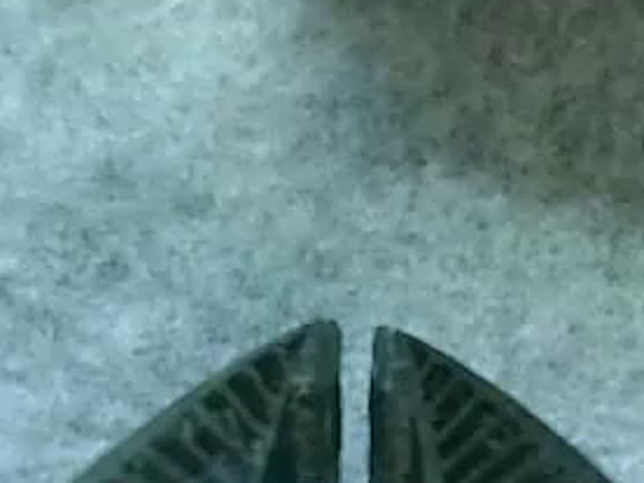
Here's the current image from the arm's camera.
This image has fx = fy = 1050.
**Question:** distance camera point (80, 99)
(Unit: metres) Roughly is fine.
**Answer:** About 0.14 metres from the camera.

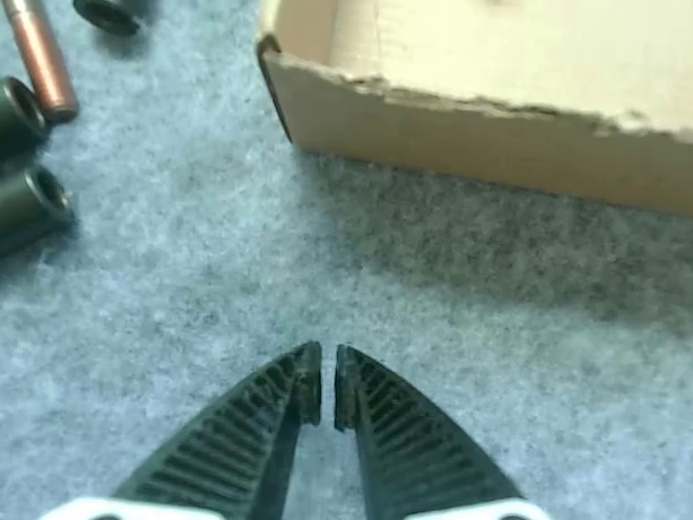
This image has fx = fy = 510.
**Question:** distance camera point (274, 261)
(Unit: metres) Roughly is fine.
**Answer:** About 0.14 metres from the camera.

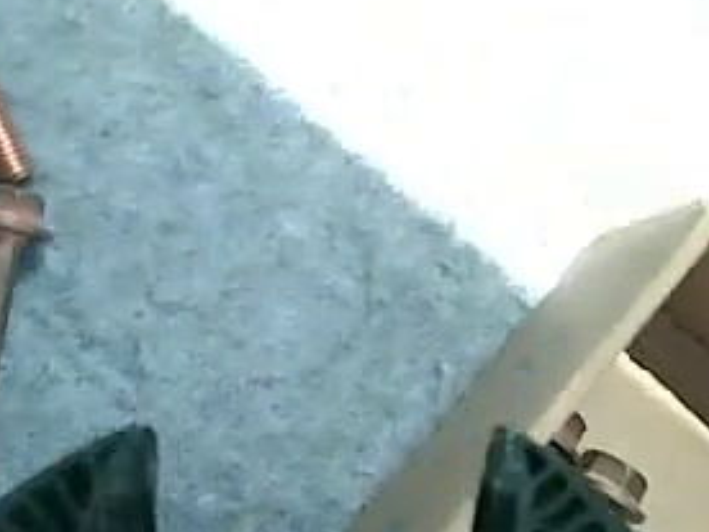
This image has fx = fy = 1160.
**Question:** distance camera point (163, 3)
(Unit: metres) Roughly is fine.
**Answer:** About 0.27 metres from the camera.

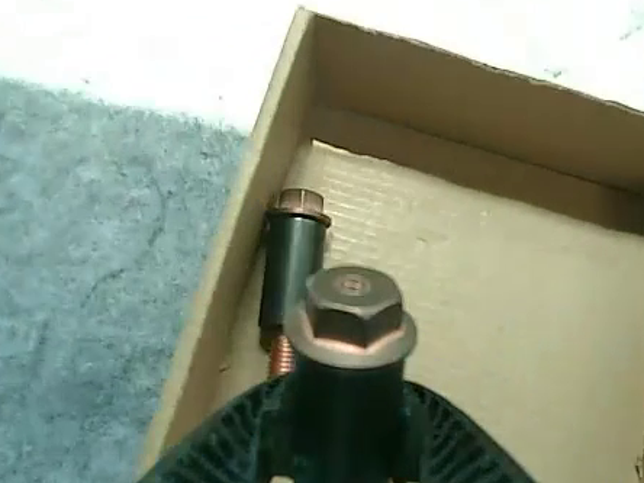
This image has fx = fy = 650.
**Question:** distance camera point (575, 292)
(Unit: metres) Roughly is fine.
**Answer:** About 0.22 metres from the camera.

